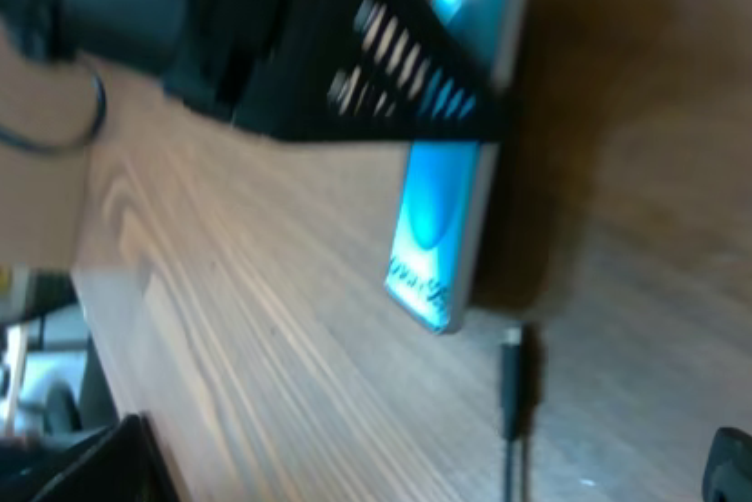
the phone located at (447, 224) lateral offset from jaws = 0.6 centimetres to the right
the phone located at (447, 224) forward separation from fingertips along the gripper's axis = 11.6 centimetres
